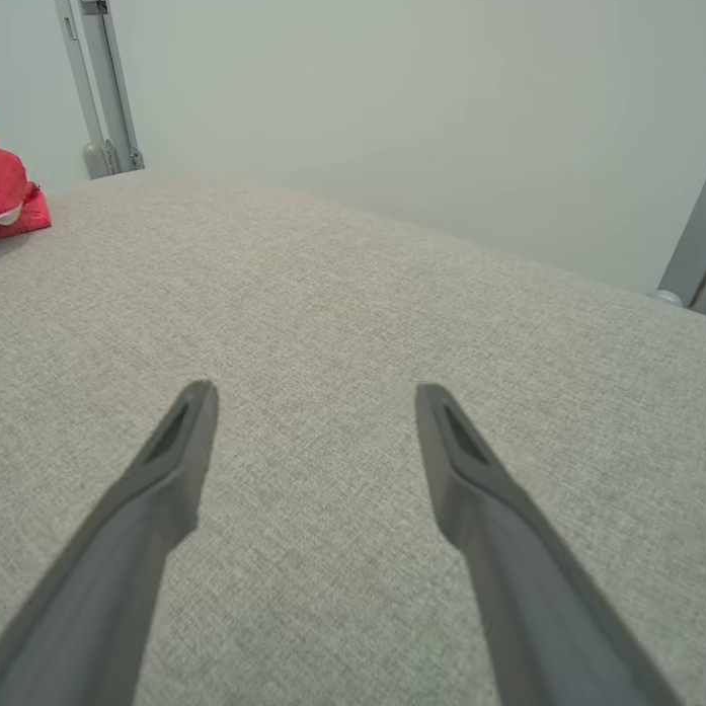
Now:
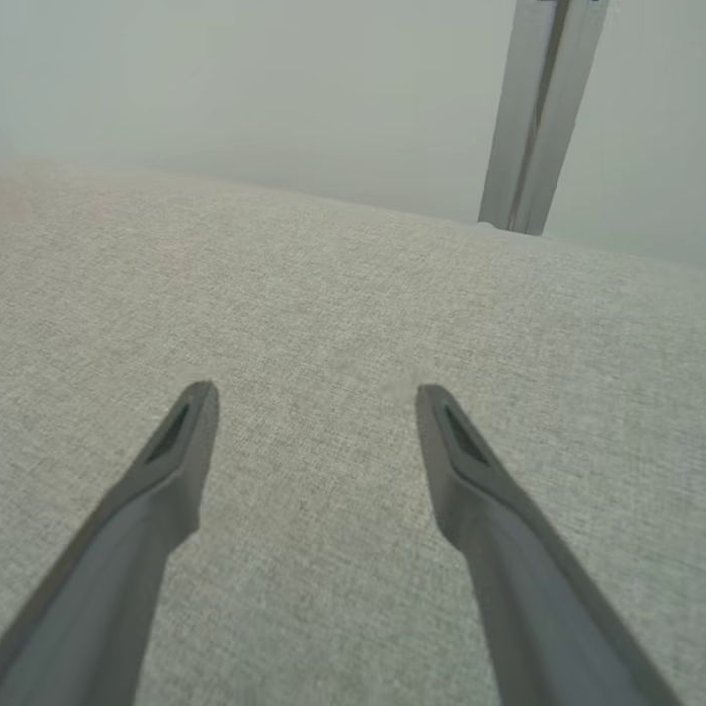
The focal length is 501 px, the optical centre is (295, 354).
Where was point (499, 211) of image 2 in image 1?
[685, 285]
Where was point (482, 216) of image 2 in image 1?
[662, 287]
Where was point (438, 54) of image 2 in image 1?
[647, 107]
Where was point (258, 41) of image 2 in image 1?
[442, 73]
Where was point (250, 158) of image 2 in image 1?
[408, 189]
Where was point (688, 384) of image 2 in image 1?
out of view
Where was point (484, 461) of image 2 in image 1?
on the gripper
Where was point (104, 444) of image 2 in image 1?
[344, 537]
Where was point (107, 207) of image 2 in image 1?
[301, 243]
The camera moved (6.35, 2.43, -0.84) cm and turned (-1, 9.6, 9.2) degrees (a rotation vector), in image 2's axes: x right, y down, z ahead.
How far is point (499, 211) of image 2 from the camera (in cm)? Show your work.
In image 1: (685, 285)
Lens distortion: too large to triangulate
Depth: about 58.2 cm
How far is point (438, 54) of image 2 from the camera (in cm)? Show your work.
In image 1: (647, 107)
Lens distortion: too large to triangulate
Depth: about 51.5 cm
